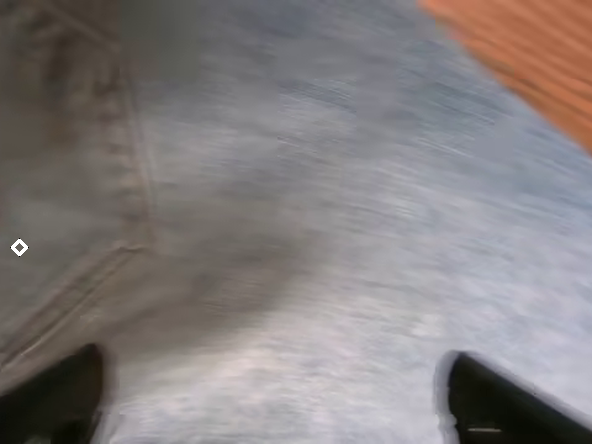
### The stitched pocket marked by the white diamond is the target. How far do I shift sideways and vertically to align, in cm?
8.6 left / 0.7 up

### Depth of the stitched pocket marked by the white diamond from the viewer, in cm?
13.2

